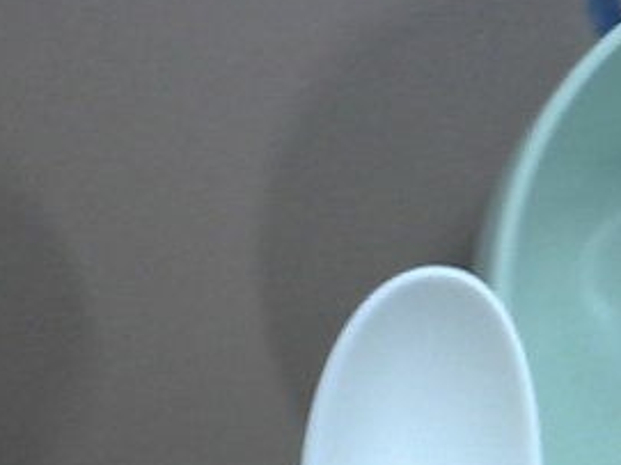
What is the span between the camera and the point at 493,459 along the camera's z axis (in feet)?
0.492

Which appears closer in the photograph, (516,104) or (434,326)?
(434,326)

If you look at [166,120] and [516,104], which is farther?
[516,104]

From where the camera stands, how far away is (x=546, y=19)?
26.8 centimetres

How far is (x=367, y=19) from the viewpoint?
255 millimetres

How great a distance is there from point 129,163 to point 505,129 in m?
0.092

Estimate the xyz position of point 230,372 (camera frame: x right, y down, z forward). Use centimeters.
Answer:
(-1.8, 3.1, 24.0)

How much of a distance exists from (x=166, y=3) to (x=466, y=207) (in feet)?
0.281

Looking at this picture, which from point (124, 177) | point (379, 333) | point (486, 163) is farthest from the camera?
point (486, 163)

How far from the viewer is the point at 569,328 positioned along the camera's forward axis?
0.826 feet

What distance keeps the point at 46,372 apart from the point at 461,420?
113mm

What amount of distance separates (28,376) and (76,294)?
0.020 metres

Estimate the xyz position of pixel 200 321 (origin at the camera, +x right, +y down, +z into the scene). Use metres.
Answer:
(-0.025, 0.020, 0.240)

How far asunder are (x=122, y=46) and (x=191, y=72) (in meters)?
0.016

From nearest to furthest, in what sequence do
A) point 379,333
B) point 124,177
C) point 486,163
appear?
point 379,333
point 124,177
point 486,163

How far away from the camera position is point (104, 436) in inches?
9.19

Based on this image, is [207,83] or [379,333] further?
[207,83]

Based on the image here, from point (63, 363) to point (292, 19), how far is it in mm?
94

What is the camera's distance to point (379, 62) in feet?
0.836

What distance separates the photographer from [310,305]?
24.6 centimetres

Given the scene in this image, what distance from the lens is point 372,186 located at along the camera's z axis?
0.252m

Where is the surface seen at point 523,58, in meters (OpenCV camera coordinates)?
(0.053, -0.044, 0.265)

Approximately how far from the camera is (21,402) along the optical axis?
23.1cm
